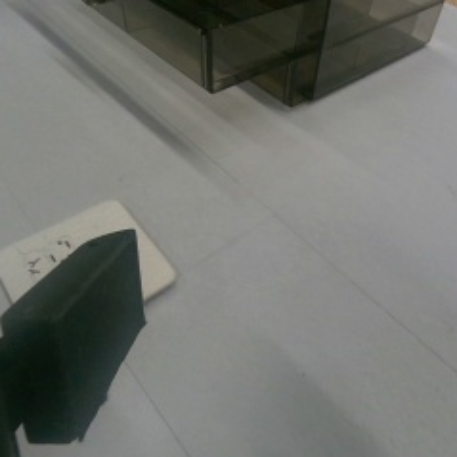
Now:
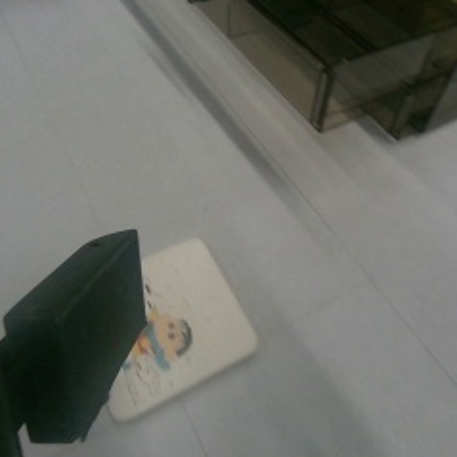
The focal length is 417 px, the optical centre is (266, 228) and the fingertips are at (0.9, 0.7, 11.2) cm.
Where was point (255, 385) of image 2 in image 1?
[178, 312]
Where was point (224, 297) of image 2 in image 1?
[142, 242]
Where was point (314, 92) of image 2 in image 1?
[200, 60]
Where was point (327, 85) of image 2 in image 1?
[208, 45]
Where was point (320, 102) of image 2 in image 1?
[205, 65]
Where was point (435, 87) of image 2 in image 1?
[313, 58]
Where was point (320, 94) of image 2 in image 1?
[204, 57]
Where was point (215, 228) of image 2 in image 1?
[130, 192]
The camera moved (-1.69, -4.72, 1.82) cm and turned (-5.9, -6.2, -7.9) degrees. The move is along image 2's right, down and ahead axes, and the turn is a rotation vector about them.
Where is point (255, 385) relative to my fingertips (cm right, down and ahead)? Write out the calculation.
Match in image 1: (178, 312)
Lens distortion: small
Without the rotation = (178, 312) rotated by (5.9, 6.2, 7.9) degrees = (218, 258)
Parallax in y = 258 − 385 = -127 px
Pixels from centre = 258 − 228 = 30 px
Depth = (focal length × move down − pixels from centre × move ahead) ÷ parallax = (417 × (-4.72) − 30 × 1.82) ÷ (-127) = (-1968.24 − 54.6) ÷ (-127) = -2022.84 ÷ (-127) = 15.9 cm
Right of the camera = (x − centre x) × depth ÷ focal length = (255 − 266) × 15.9 ÷ 417 = -0.4 cm
Down from the camera = (y − centre y) × depth ÷ focal length = (385 − 228) × 15.9 ÷ 417 = 6.0 cm
From the fingertips = (right, down, depth) − fingertips = (-0.4, 6.0, 15.9) − (0.9, 0.7, 11.2) = (-1.3, 5.3, 4.7) cm
Between the fingers? no
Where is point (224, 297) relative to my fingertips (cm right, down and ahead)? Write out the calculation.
Match in image 1: (142, 242)
Lens distortion: small
Without the rotation = (142, 242) rotated by (5.9, 6.2, 7.9) degrees = (191, 186)
Parallax in y = 186 − 297 = -111 px
Pixels from centre = 186 − 228 = -42 px
Depth = (focal length × move down − pixels from centre × move ahead) ÷ parallax = (417 × (-4.72) − (-42) × 1.82) ÷ (-111) = (-1968.24 − (-76.44)) ÷ (-111) = -1891.8 ÷ (-111) = 17.0 cm
Right of the camera = (x − centre x) × depth ÷ focal length = (224 − 266) × 17.0 ÷ 417 = -1.7 cm
Down from the camera = (y − centre y) × depth ÷ focal length = (297 − 228) × 17.0 ÷ 417 = 2.8 cm
From the fingertips = (right, down, depth) − fingertips = (-1.7, 2.8, 17.0) − (0.9, 0.7, 11.2) = (-2.6, 2.1, 5.8) cm
Between the fingers? no
